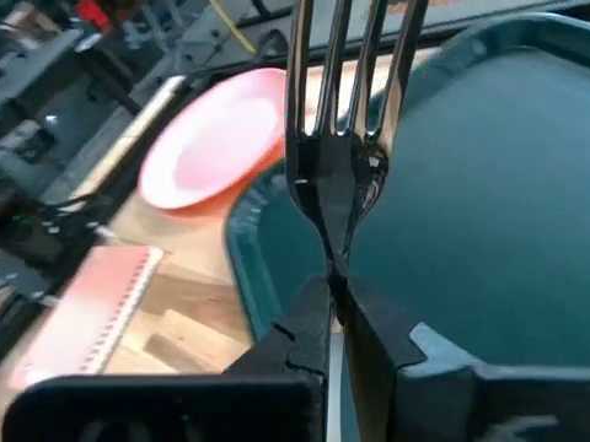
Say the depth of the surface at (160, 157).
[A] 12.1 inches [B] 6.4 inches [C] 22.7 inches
[C]
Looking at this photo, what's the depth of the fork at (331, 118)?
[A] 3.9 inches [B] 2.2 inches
[A]
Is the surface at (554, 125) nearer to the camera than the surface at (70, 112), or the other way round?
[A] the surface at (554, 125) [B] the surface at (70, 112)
[A]
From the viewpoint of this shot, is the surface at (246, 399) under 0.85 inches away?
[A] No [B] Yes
[A]
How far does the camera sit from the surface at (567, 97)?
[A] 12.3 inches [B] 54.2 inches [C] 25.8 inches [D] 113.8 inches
[A]
